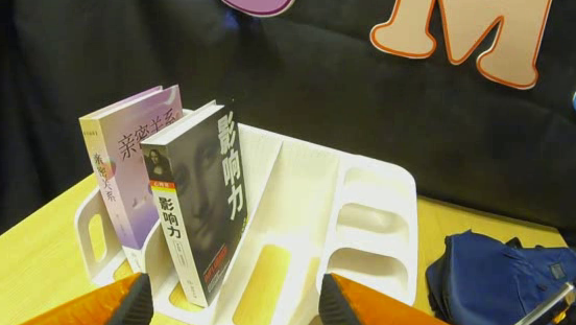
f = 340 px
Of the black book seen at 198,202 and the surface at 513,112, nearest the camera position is the black book seen at 198,202.
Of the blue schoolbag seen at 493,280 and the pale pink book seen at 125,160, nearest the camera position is the pale pink book.
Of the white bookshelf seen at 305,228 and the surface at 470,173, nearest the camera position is the white bookshelf seen at 305,228.
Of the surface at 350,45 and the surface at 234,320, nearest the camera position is the surface at 234,320.
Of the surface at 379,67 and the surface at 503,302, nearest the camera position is the surface at 503,302.
